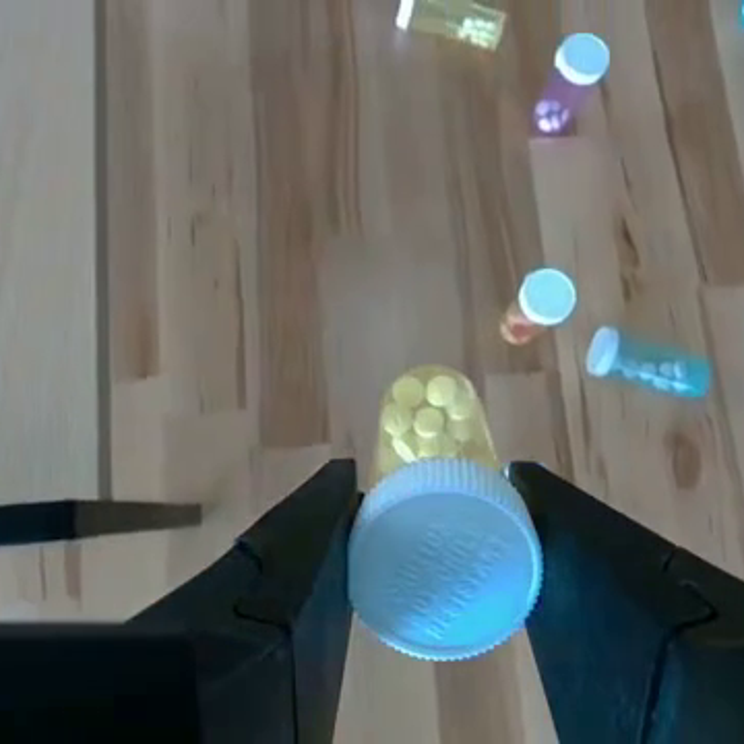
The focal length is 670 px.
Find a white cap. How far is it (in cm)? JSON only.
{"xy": [445, 569], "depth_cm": 8.4}
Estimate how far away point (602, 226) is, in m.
0.397
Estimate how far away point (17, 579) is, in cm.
34.1
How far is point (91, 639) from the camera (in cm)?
3.4
